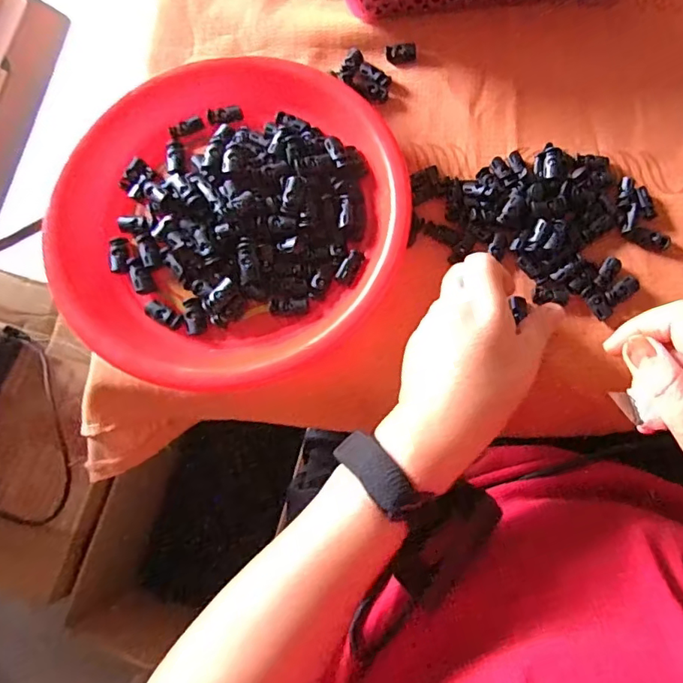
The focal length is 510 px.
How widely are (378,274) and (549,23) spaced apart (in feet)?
0.933

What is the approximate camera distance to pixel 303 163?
1.268 ft

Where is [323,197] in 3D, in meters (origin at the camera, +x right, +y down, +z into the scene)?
(-0.010, -0.111, 0.384)

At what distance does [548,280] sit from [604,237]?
0.191 ft

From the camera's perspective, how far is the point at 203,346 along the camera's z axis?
0.391 m

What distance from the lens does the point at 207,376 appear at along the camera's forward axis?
0.371 m

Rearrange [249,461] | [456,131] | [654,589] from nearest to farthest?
1. [654,589]
2. [456,131]
3. [249,461]

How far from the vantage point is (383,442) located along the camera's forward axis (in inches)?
11.94

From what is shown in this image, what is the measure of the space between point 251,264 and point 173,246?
0.206 ft

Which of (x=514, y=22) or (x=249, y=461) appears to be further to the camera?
(x=249, y=461)

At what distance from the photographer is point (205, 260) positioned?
1.286 feet

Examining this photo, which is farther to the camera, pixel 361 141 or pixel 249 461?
pixel 249 461

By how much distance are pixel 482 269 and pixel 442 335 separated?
0.053 meters

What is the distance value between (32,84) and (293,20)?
337 millimetres

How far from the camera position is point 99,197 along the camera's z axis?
420mm

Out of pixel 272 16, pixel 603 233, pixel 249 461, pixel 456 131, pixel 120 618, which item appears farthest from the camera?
pixel 249 461

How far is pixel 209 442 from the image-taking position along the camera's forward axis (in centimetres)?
86.2

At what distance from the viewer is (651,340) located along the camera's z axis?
0.250 metres

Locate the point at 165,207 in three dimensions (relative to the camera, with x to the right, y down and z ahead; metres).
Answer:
(-0.127, -0.104, 0.408)

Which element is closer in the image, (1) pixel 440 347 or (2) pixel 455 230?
(1) pixel 440 347

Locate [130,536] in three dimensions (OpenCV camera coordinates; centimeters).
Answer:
(-27.6, 25.9, 80.4)

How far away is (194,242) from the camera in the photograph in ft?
1.293

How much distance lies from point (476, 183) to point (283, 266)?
0.163 meters
